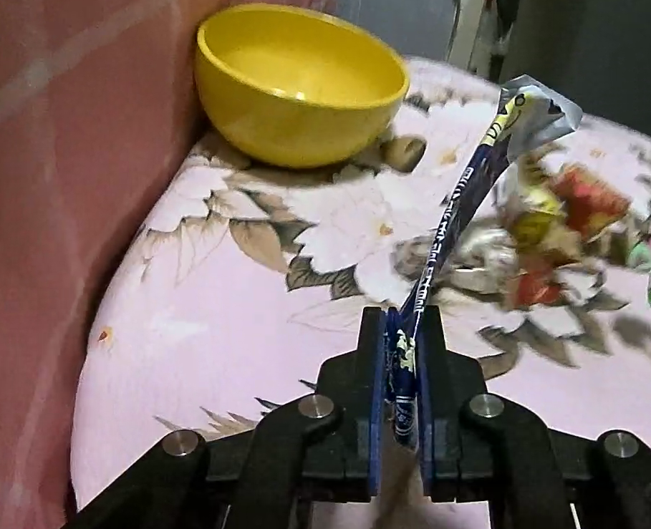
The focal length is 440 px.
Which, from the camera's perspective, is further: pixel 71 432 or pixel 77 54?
pixel 71 432

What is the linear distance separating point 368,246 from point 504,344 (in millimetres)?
85

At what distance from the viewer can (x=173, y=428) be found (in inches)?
5.98

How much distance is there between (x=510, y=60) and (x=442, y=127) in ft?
4.308

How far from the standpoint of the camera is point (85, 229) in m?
0.173

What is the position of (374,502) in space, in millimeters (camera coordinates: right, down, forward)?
(14, 85, 139)

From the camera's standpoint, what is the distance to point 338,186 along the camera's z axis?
0.258 metres

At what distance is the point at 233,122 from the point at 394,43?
0.530m

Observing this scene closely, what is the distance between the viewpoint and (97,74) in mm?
142

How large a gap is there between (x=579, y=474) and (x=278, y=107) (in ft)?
0.658

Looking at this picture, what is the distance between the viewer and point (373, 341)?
0.346 ft

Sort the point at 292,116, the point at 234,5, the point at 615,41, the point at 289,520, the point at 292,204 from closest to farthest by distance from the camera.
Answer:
1. the point at 289,520
2. the point at 292,116
3. the point at 292,204
4. the point at 234,5
5. the point at 615,41

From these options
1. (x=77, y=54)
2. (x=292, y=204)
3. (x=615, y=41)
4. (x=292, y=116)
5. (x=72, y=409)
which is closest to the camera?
(x=77, y=54)

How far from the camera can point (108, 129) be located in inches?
6.57

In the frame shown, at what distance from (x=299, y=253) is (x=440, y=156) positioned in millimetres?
135

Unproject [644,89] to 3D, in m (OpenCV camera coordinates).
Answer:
(0.878, -0.471, 0.909)

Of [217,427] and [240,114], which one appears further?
[240,114]

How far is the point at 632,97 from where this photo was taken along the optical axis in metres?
0.939

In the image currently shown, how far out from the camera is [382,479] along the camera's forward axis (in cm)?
14.4

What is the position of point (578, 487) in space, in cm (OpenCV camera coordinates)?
(4.3, 4.2, 6.2)

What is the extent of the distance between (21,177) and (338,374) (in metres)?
0.116

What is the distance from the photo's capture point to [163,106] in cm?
21.7

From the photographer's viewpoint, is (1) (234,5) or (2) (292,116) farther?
(1) (234,5)
